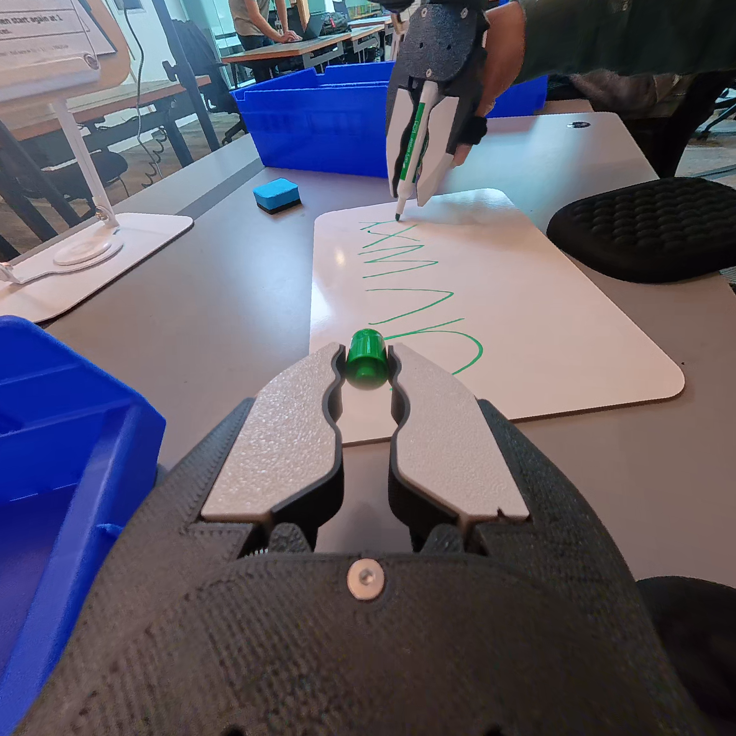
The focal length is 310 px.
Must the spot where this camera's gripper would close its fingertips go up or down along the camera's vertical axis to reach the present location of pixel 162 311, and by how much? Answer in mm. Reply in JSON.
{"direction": "up", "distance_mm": 44}

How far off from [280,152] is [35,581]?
588mm

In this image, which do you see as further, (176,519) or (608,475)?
(608,475)

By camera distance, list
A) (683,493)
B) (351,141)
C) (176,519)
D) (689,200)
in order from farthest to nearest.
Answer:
(351,141) > (689,200) > (683,493) > (176,519)

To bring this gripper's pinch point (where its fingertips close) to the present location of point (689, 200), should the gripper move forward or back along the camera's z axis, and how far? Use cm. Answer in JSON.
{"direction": "forward", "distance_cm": 13.7}

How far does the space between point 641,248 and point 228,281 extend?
0.363 m

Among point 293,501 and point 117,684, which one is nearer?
point 117,684

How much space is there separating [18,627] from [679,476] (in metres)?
0.314

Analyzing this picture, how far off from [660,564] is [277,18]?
4.736 meters

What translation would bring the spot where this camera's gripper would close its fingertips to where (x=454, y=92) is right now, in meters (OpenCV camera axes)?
(0.077, -0.235, 0.129)

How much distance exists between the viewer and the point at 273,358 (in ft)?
0.770

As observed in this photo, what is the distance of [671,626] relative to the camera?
0.106 metres

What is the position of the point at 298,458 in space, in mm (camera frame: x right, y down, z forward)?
(-17, 22, 75)

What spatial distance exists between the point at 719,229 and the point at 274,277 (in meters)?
0.379

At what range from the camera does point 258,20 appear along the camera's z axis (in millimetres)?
2821

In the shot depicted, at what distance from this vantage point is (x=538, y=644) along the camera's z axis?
1.70 inches

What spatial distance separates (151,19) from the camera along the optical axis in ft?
12.648

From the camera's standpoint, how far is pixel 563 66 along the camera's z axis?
0.991 ft

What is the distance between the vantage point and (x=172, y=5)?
408.0 cm

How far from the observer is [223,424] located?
0.277 feet

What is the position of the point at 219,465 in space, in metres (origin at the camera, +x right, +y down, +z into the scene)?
(-0.035, 0.023, 0.073)

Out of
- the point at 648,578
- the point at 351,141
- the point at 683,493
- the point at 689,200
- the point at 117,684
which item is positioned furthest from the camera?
the point at 351,141

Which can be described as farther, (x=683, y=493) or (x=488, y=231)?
(x=488, y=231)

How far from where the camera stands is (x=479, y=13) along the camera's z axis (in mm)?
243

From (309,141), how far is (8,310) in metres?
0.427

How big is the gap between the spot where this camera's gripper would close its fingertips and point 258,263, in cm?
24.1

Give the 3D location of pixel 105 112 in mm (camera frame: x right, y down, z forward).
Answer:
(-1159, -1125, 1362)
